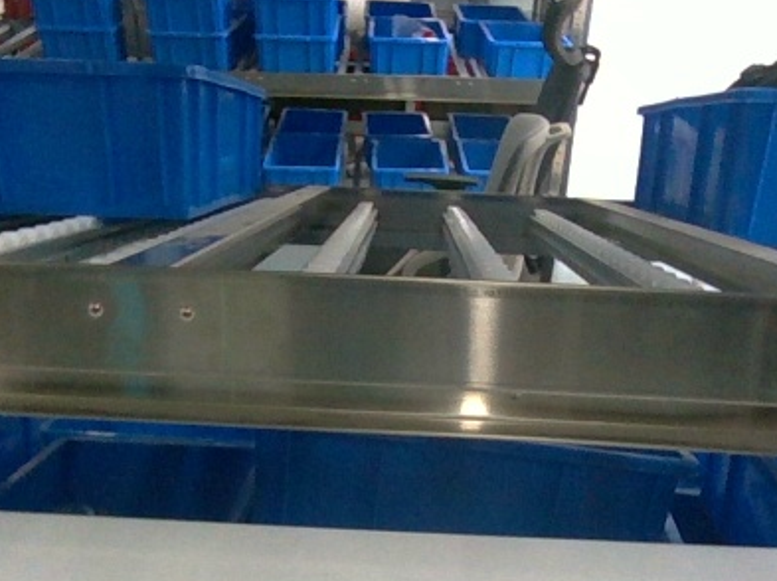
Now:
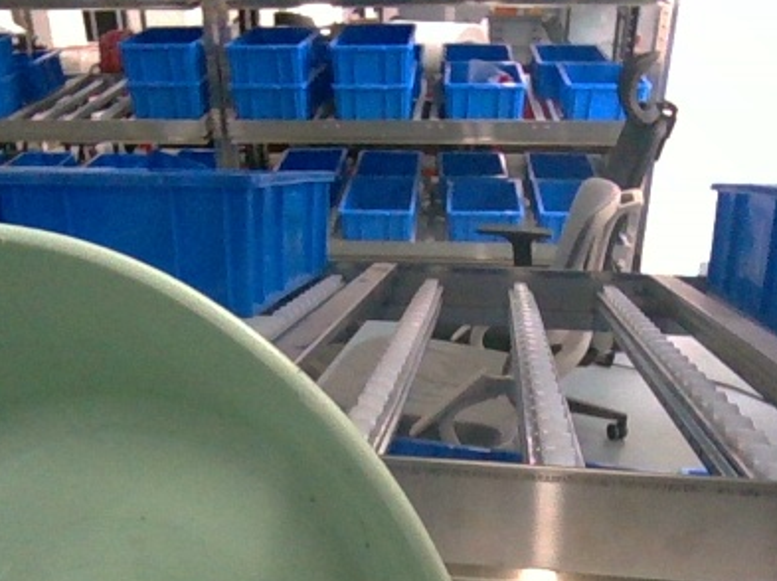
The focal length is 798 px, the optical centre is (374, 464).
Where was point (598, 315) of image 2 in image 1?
[530, 237]
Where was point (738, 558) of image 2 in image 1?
[685, 373]
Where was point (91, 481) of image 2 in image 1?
out of view
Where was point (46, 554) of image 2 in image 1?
out of view
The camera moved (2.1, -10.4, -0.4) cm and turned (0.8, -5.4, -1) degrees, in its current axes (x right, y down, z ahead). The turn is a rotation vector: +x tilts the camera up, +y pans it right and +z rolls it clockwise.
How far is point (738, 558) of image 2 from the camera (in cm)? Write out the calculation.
Match in image 1: (685, 373)
Lens distortion: small
Corrected for the turn = (685, 373) rotated by (-0.8, 5.4, 1) degrees = (776, 387)
Disparity in y = 387 - 558 = -171 px
Pixels from centre = 387 - 464 = -77 px
Depth = (focal length × move down - pixels from centre × move ahead) / disparity = (798 × (-10.4) - (-77) × (-0.4)) / (-171) = (-8299.2 - 30.8) / (-171) = -8330 / (-171) = 48.7 cm
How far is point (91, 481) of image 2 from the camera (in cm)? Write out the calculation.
Match in image 1: out of view, so can't triangulate
Depth by eye ≈ 11.6 cm
